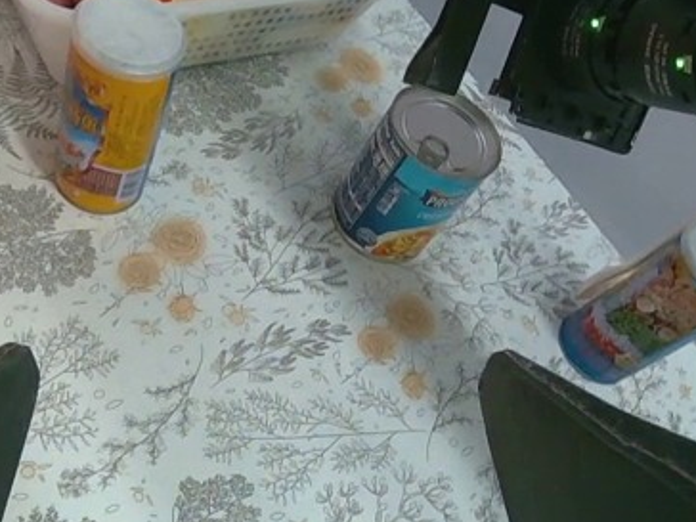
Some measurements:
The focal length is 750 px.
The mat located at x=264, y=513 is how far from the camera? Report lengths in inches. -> Around 17.7 in.
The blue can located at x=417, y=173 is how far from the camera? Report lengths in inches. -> Around 19.6 in.
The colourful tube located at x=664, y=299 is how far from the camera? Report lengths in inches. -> Around 20.0 in.
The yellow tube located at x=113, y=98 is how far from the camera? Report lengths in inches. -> Around 16.8 in.
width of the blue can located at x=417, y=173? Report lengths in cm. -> Around 8.0 cm.
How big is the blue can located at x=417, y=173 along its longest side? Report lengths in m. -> Around 0.134 m.
